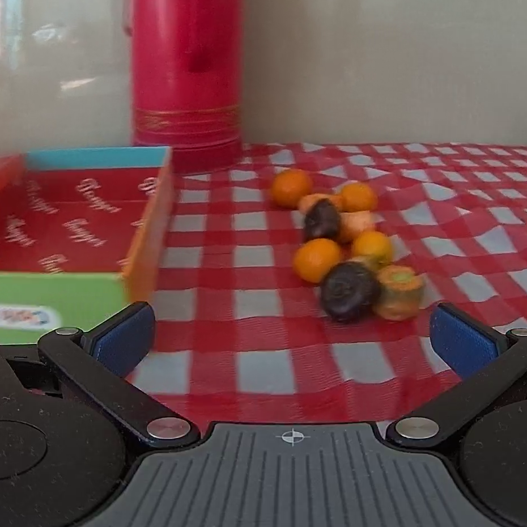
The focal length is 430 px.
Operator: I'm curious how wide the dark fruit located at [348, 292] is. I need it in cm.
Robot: 3.7 cm or so.
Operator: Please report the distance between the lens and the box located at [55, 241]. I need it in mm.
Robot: Looks like 327 mm.
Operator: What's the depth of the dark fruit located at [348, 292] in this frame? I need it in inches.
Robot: Around 9.9 in.
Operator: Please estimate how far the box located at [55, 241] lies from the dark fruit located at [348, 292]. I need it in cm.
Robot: Just about 25.2 cm.
